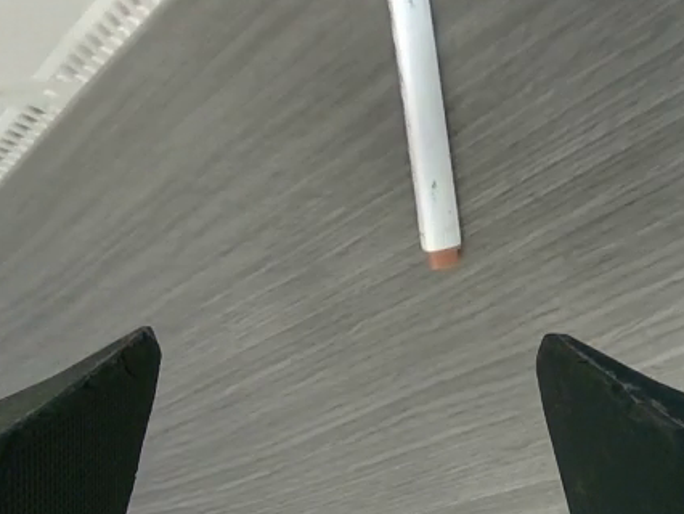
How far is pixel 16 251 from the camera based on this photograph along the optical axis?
32.6cm

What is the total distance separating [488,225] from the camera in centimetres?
20.1

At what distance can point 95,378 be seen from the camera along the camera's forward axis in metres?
0.115

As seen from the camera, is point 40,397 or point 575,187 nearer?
point 40,397

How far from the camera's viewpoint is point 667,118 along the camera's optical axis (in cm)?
16.9

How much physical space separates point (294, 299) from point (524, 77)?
0.388 feet

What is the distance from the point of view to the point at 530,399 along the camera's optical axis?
0.209 m

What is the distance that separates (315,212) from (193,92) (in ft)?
0.225

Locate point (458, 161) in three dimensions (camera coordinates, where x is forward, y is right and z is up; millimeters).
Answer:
(201, 37, 31)

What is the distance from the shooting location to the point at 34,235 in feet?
1.038

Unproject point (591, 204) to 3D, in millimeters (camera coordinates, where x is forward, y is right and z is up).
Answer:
(184, 74, 15)

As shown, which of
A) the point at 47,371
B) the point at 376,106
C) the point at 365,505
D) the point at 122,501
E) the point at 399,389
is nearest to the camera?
the point at 122,501

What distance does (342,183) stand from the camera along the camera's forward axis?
0.224m

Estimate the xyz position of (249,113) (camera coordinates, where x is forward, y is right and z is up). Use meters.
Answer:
(0.236, -0.034, 0.053)

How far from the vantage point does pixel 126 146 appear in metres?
0.271

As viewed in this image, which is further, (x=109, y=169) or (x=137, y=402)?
(x=109, y=169)

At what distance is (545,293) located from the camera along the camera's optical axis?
7.77 inches

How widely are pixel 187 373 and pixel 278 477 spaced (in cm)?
6.2

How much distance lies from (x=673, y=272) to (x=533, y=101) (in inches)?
2.52

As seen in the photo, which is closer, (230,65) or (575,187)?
(575,187)

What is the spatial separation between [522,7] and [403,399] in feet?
0.456

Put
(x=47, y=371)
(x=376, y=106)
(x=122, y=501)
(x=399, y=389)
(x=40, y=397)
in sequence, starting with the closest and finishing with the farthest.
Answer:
(x=40, y=397) < (x=122, y=501) < (x=376, y=106) < (x=399, y=389) < (x=47, y=371)

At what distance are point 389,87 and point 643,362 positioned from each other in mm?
118
